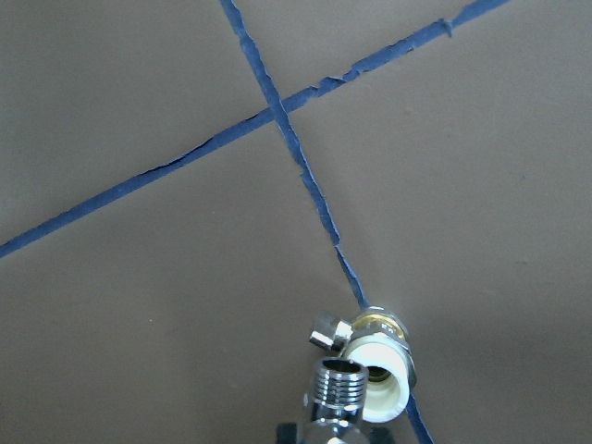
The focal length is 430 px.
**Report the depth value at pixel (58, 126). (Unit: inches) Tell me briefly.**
The range from the camera to pixel (58, 126) is 13.2in.

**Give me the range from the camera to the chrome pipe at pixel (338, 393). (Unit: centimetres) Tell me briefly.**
The chrome pipe at pixel (338, 393) sits 16.8cm from the camera.

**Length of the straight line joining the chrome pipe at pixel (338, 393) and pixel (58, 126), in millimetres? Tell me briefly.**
Pixel (58, 126) lies at a distance from the chrome pipe at pixel (338, 393) of about 298mm.

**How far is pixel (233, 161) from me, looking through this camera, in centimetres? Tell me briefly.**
The distance between the lens and pixel (233, 161) is 31.3cm.

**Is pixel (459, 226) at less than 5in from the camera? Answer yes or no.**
No

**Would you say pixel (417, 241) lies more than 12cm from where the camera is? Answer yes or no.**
Yes

